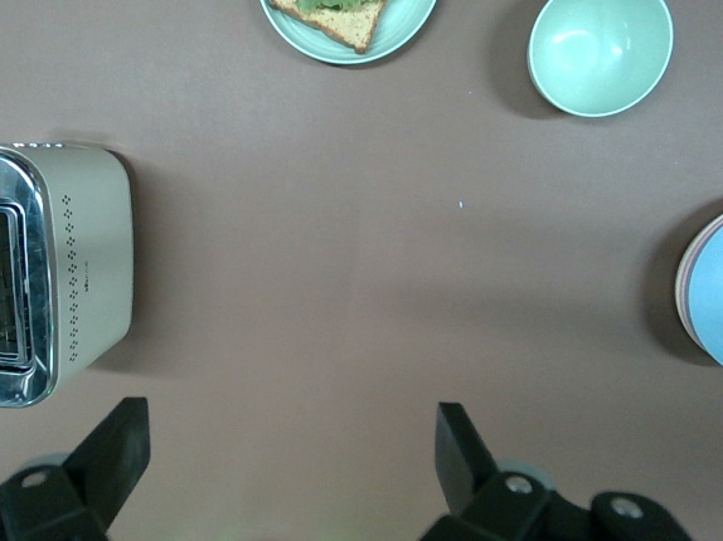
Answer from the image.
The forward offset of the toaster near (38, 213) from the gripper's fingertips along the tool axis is 27.0 cm.
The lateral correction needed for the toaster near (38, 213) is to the left.
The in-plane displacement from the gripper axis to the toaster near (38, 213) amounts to 24.2 cm left and 6.6 cm up.
